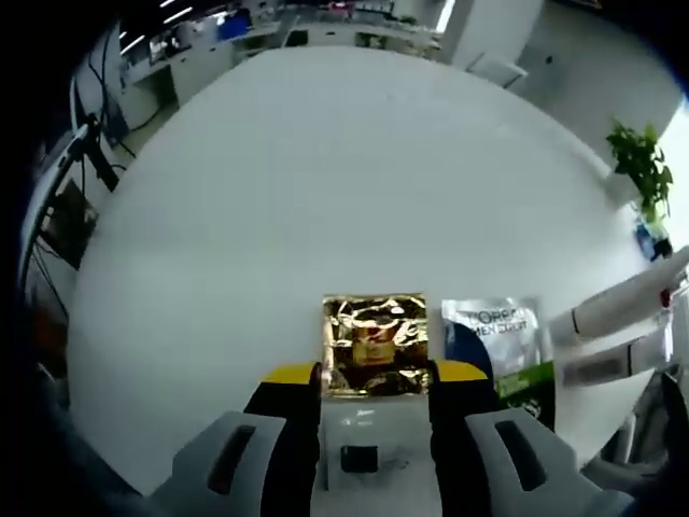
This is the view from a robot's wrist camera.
Input: Grasp planning: width of the gold packet at (x=374, y=334)?
Output: 5.9 centimetres
Input: Estimate how far from the lens the gold packet at (x=374, y=334) is.
Output: 12.9 centimetres
